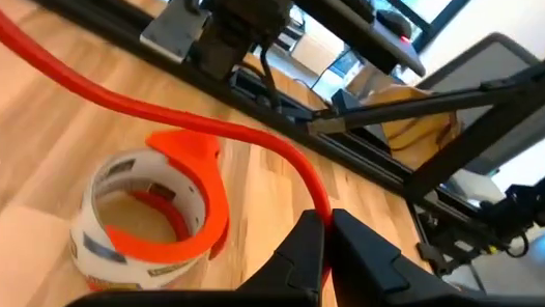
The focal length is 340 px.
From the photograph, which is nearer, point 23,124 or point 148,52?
point 23,124

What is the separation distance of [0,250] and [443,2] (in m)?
3.470

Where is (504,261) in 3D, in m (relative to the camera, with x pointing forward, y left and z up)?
(2.655, -1.933, -0.904)

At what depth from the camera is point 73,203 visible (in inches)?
9.19

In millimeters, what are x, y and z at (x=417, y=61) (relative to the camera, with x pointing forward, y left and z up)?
(751, -328, 207)

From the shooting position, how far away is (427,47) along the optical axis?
303.9 centimetres

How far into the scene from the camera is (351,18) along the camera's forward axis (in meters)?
0.698

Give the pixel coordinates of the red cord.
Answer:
[316, 198]

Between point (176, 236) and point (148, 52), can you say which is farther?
point (148, 52)

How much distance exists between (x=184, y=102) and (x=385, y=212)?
0.309 m

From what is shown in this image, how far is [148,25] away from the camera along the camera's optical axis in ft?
1.318

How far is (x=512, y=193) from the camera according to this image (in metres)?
0.605

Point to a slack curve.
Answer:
[193,122]

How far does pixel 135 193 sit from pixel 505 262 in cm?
327.0

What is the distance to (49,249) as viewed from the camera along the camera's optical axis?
0.206 m

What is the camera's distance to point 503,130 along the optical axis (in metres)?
0.442

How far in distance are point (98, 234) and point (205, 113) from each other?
227 millimetres

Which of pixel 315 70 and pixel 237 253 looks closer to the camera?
pixel 237 253

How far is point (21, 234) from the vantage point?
20.3 centimetres
